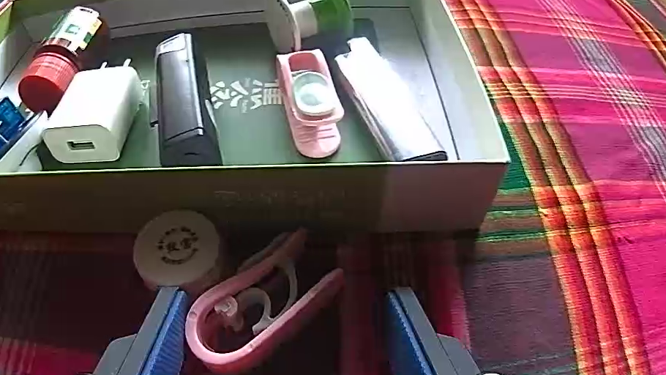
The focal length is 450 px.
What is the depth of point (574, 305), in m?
0.122
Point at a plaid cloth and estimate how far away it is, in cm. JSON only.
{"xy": [648, 256], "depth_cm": 12.7}
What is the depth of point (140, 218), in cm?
14.3
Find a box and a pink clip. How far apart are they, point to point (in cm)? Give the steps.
Box: at (351, 190), depth ≈ 12.8 cm
Pink clip: at (217, 309), depth ≈ 12.4 cm
Offset in the image plane ≈ 5.1 cm
Depth offset = 12.8 - 12.4 = 0.4 cm
Straight-line distance = √(offset in the image plane² + depth offset²) = √(5.1² + 0.4²) = 5.1 cm
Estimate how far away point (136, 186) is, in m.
0.129
